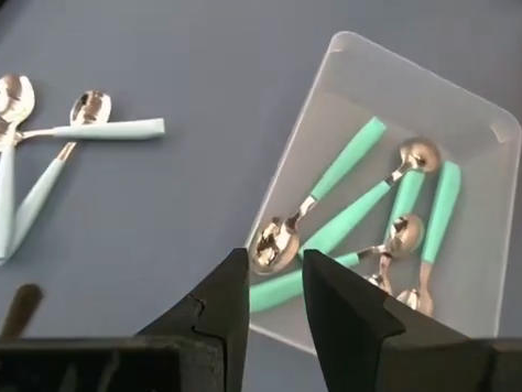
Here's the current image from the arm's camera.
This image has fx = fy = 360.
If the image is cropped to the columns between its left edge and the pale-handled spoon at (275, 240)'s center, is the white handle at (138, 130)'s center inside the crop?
yes
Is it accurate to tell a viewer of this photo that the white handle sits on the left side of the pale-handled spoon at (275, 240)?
yes
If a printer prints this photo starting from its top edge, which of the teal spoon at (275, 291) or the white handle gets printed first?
the white handle
